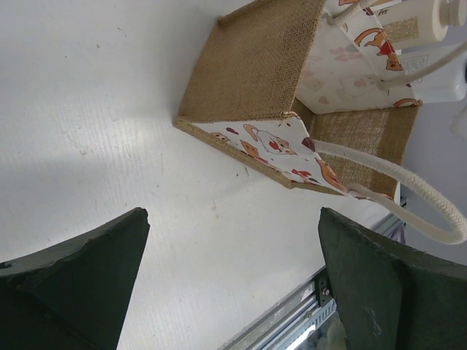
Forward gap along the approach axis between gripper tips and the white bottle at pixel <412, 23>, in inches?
14.3 inches
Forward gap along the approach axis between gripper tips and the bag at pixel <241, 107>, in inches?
4.6 inches
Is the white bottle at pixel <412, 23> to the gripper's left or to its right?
right
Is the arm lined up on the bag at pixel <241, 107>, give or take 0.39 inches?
no
